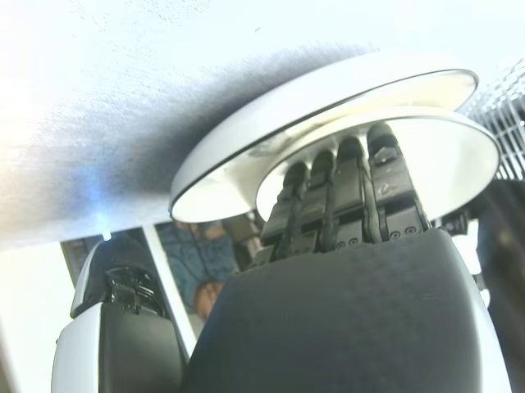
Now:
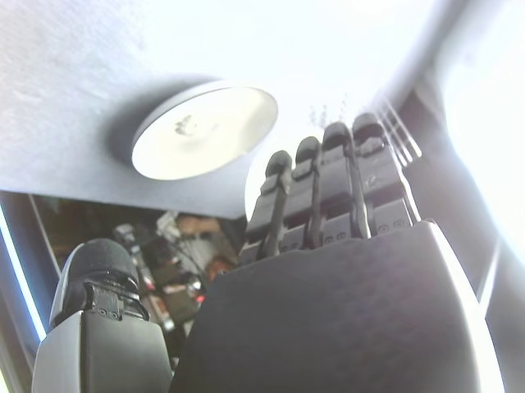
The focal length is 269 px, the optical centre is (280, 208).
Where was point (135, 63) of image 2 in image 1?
[101, 51]
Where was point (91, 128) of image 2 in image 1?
[93, 177]
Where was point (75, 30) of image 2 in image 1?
out of view
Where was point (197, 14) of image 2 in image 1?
out of view
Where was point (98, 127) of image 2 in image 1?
[106, 173]
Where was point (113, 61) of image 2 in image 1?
[36, 62]
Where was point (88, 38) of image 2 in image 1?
out of view
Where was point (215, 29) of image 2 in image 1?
out of view
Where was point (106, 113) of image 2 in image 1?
[104, 155]
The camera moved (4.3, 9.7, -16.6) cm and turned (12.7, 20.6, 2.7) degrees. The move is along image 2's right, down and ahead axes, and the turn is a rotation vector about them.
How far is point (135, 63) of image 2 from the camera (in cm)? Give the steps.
Same point in image 1: (101, 51)
Lens distortion: small
Without the rotation = (101, 51) rotated by (-12.7, -20.6, -2.7) degrees = (-63, 93)
Disparity in x = -63 - 135 = -198 px
Pixels from centre = -63 - 280 = -343 px
Depth = (focal length * move right - pixels from centre * move ahead) / disparity = (269 * 4.3 - (-343) * (-16.6)) / (-198) = (1156.7 - 5693.8) / (-198) = -4537.1 / (-198) = 22.9 cm
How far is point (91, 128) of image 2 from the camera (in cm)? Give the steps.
Same point in image 1: (93, 177)
Lens distortion: small
Without the rotation = (93, 177) rotated by (-12.7, -20.6, -2.7) degrees = (-111, 253)
Disparity in x = -111 - 91 = -202 px
Pixels from centre = -111 - 280 = -391 px
Depth = (focal length * move right - pixels from centre * move ahead) / disparity = (269 * 4.3 - (-391) * (-16.6)) / (-202) = (1156.7 - 6490.6) / (-202) = -5333.9 / (-202) = 26.4 cm
